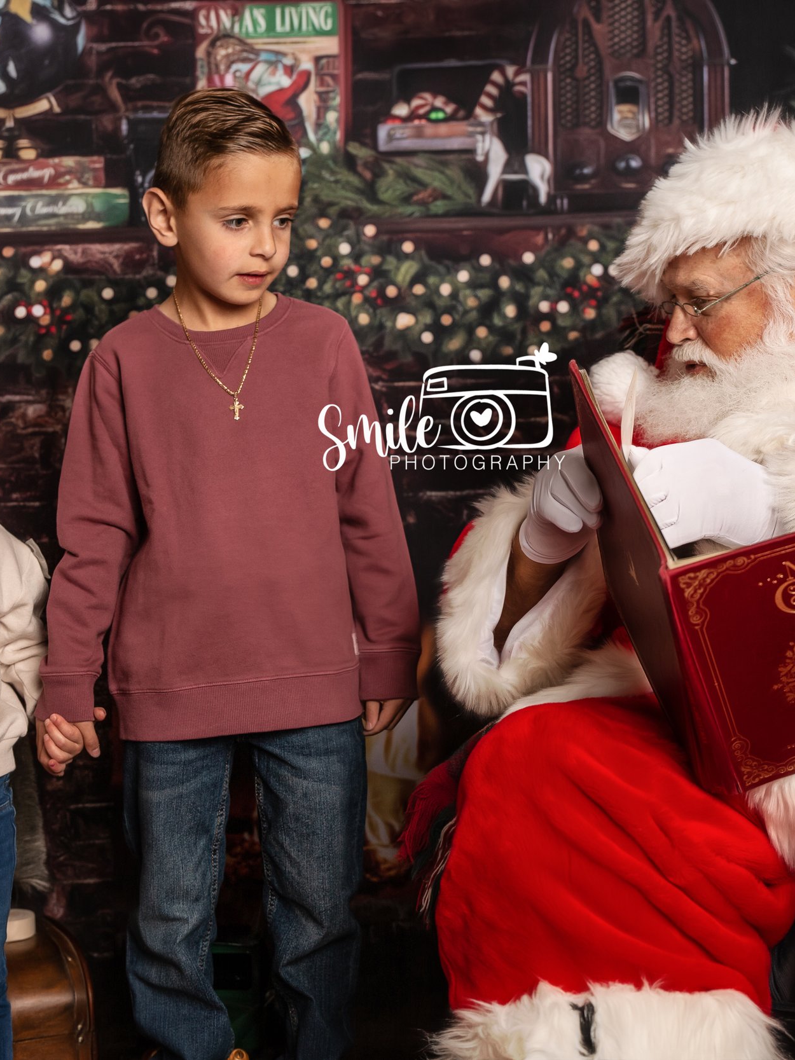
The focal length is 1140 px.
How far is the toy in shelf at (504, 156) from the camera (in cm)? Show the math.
Edges: (488, 77), (491, 204)
True size ≈ 27.2 cm
Size in the image = √((491 - 488)² + (204 - 77)²) = 127 px
Distance = focal length × true size / size in the image = 1140 × 27.2 / 127 = 244.2 cm
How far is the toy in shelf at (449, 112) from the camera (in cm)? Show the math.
Edges: (381, 117), (493, 117)
True size ≈ 24.0 cm
Size in the image = 493 - 381 = 112 px
Distance = focal length × true size / size in the image = 1140 × 24.0 / 112 = 244.3 cm
